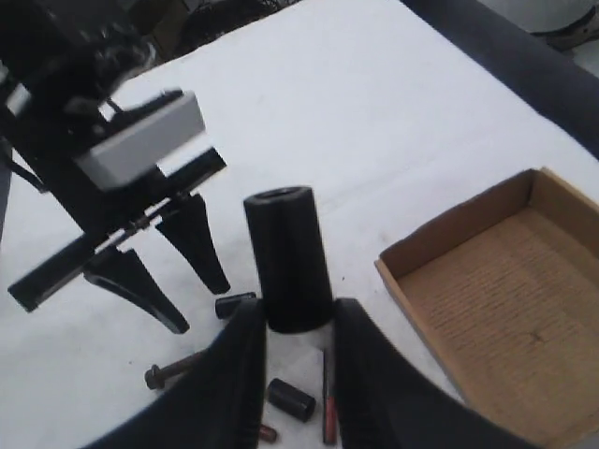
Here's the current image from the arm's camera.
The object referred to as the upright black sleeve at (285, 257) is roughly 0.036 m long.
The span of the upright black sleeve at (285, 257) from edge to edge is 0.017 m.
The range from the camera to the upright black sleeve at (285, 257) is 0.111 m.
